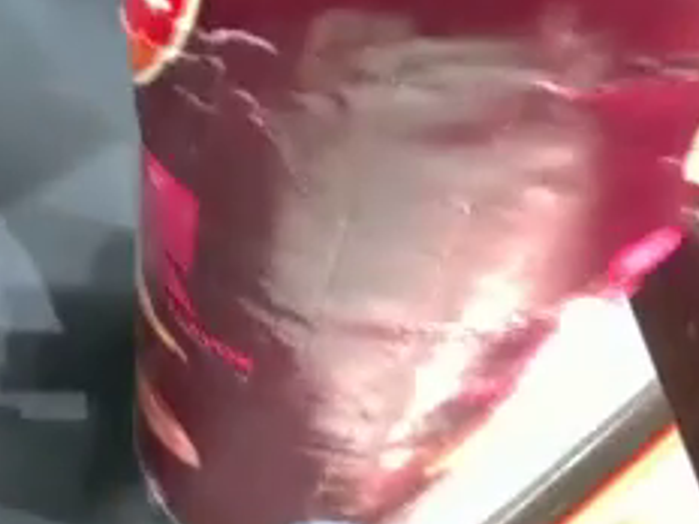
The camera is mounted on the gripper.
Camera-to-spot at pixel x=1, y=435 range?
[A] 9 cm
[B] 20 cm
Answer: B
Checking: how far is the spot at pixel x=16, y=350 from my camera right now?
[A] 21 cm
[B] 12 cm
Answer: A
closest to cam between the spot at pixel x=131, y=386 and the spot at pixel x=691, y=320?
[A] the spot at pixel x=691, y=320
[B] the spot at pixel x=131, y=386
Answer: A
Report the depth value at the spot at pixel x=28, y=248.
[A] 64 cm
[B] 38 cm
[C] 22 cm
Answer: C
The spot at pixel x=546, y=447 is how far from the camera?
[A] 11 cm
[B] 22 cm
Answer: B
Estimate how far from the lens the spot at pixel x=94, y=79 is.
[A] 4 cm
[B] 13 cm
[C] 25 cm
[D] 7 cm
Answer: C
